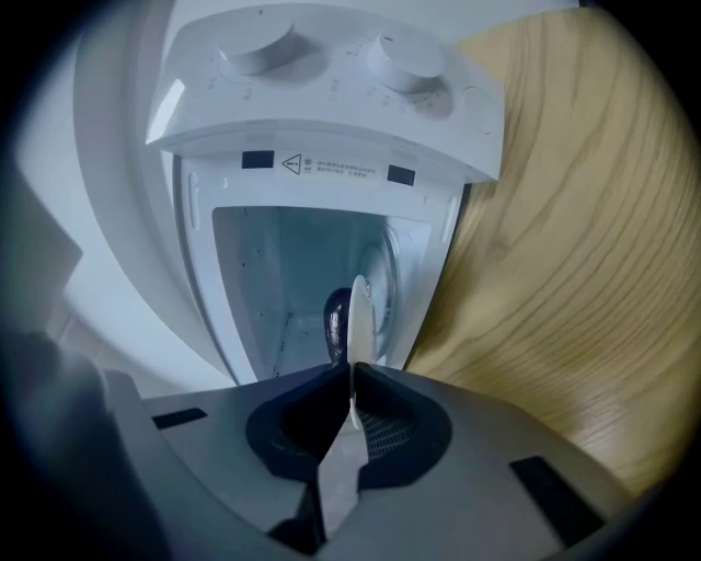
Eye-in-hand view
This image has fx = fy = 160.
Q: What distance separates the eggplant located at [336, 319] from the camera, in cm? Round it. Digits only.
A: 14
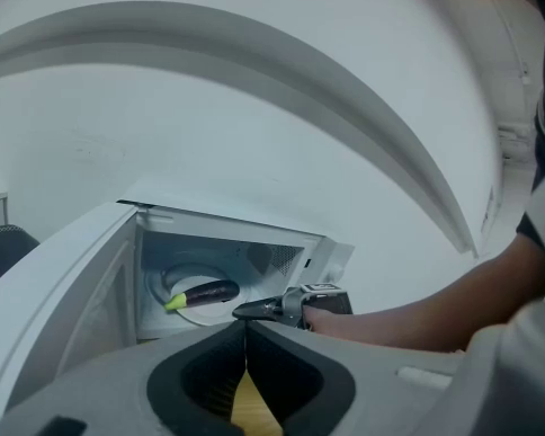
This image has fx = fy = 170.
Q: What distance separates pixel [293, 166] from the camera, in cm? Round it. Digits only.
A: 63
